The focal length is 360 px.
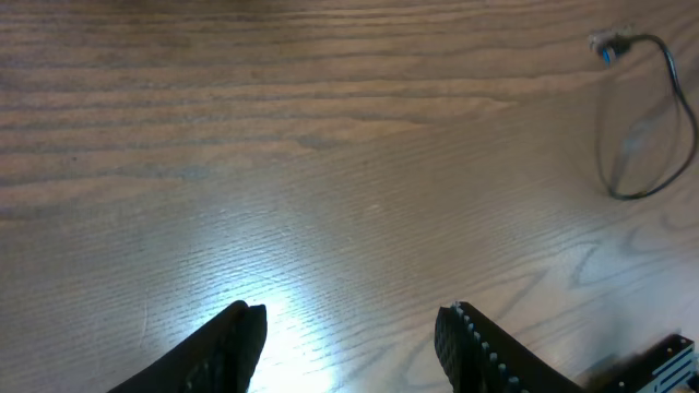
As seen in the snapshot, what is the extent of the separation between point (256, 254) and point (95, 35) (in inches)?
6.31

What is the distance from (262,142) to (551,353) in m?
0.401

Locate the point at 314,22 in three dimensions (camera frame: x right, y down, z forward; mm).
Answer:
(-26, -118, 239)

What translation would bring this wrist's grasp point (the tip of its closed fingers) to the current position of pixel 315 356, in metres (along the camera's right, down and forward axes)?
(-0.029, 0.094, 0.189)

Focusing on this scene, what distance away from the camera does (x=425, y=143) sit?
291 millimetres

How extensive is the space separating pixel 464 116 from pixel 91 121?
10.48 inches

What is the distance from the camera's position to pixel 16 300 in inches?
7.90

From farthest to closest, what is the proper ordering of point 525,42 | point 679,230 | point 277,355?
point 679,230 → point 525,42 → point 277,355

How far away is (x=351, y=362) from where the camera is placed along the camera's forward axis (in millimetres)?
299

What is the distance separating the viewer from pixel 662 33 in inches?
15.31

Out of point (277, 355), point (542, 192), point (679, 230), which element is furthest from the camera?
point (679, 230)

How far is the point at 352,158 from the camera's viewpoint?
268 millimetres

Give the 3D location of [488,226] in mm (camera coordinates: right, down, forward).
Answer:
(128, 28, 334)

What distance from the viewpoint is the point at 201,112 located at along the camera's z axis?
0.728 ft

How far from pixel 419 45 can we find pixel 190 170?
19.1 cm

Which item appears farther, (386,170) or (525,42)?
(525,42)

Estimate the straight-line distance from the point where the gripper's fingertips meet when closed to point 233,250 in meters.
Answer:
0.170

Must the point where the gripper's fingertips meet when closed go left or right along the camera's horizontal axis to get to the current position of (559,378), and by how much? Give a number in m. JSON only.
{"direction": "right", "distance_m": 0.036}

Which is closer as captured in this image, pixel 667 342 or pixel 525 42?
pixel 525 42

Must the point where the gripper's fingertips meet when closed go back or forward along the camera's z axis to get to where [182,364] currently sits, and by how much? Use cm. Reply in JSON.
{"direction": "back", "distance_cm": 3.2}

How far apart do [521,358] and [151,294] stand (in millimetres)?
232

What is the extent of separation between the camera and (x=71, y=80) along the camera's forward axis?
0.193 m

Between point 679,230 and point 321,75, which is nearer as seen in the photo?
point 321,75

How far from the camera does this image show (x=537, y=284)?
0.378 m

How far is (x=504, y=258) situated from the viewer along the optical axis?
350mm

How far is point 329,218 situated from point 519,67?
21.9cm

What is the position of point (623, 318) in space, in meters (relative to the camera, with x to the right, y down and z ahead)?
(0.352, 0.158, 0.456)
